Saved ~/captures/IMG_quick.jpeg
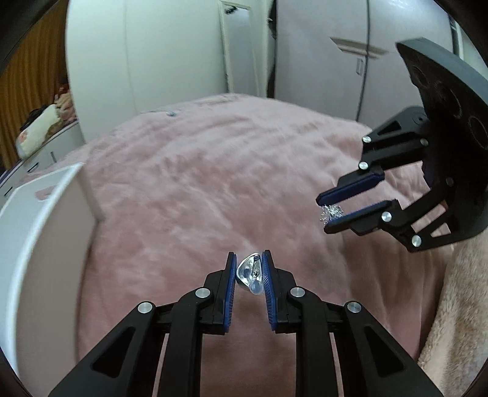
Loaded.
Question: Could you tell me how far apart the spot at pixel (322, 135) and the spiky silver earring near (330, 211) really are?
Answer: ~32.0 cm

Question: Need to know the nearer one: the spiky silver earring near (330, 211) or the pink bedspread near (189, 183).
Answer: the spiky silver earring

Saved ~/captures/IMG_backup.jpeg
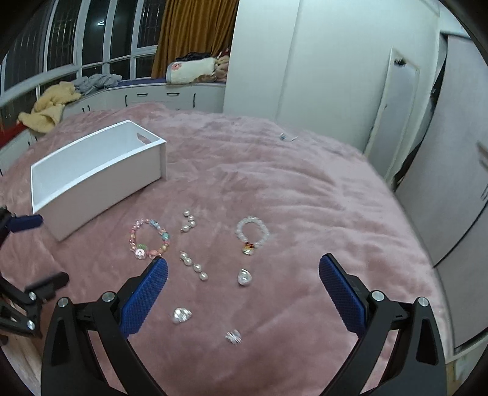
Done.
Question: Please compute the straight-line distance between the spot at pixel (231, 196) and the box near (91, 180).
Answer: ~28.1 cm

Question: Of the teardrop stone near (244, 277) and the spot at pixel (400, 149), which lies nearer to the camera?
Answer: the teardrop stone near (244, 277)

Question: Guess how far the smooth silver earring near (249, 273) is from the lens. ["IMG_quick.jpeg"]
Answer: ~11.2 cm

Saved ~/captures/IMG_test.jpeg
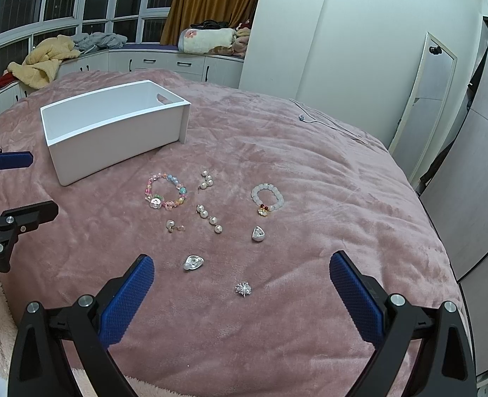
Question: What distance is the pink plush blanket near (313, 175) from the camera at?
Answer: ~47.0 cm

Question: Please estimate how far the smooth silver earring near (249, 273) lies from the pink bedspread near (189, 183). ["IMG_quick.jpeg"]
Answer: ~21.4 cm

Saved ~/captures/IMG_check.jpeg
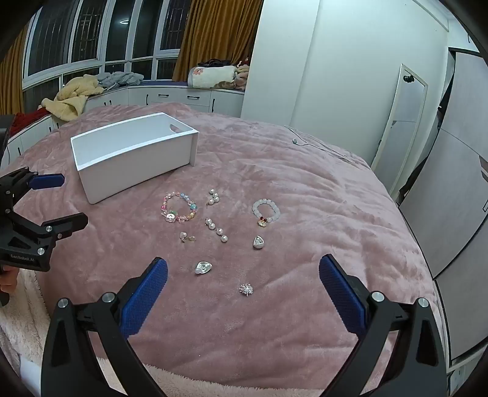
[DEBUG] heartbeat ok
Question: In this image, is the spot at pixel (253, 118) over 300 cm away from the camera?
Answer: no

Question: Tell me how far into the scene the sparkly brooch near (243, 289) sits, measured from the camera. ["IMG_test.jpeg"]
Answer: ~26.4 cm

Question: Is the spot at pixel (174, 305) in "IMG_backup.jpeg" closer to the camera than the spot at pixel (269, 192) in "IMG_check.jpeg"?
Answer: yes

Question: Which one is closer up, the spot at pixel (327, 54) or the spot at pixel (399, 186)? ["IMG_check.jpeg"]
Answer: the spot at pixel (327, 54)

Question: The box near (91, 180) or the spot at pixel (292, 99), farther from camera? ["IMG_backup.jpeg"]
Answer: the spot at pixel (292, 99)

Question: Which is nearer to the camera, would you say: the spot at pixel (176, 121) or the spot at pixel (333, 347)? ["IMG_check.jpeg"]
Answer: the spot at pixel (333, 347)

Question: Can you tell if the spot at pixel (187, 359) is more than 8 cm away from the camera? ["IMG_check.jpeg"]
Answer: yes

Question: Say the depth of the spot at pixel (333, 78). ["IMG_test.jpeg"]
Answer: ~118.3 cm

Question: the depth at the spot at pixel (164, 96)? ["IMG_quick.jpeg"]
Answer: ~105.0 cm

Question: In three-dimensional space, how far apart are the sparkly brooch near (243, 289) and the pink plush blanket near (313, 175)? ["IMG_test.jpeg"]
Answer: ~30.8 cm

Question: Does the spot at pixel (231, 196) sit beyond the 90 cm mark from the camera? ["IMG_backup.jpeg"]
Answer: no

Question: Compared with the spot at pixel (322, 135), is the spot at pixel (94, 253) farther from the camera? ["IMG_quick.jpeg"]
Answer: no

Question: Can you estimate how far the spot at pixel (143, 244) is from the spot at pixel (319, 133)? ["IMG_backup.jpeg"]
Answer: ~142.9 cm

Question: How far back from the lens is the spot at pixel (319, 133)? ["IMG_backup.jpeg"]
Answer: ~131.3 cm

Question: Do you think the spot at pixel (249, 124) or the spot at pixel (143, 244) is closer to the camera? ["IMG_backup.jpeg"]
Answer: the spot at pixel (143, 244)

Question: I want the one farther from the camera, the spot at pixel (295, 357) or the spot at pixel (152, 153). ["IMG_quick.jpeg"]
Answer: the spot at pixel (152, 153)

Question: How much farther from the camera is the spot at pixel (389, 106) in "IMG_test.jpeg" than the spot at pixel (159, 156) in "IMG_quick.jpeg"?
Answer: 86.5 cm

